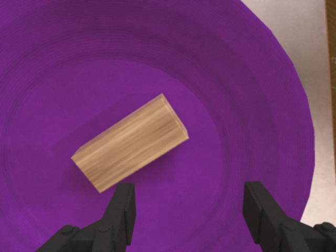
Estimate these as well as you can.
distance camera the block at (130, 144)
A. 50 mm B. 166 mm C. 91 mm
B.
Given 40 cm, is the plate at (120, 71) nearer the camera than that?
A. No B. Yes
B.
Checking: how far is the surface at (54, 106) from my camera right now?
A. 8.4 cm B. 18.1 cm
B.
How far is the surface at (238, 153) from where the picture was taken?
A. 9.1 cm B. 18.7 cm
B.
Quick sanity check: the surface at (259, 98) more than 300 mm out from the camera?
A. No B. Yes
A.
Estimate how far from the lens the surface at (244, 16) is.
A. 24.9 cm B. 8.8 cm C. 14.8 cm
C.
